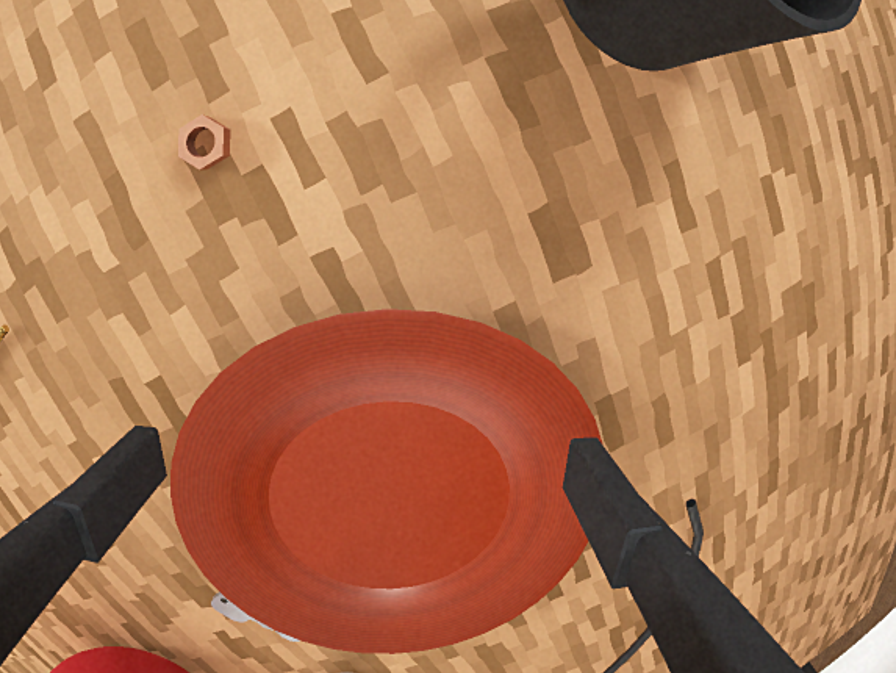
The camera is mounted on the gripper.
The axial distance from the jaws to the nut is 6.5 centimetres.
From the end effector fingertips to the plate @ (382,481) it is 9.5 centimetres.
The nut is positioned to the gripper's left.
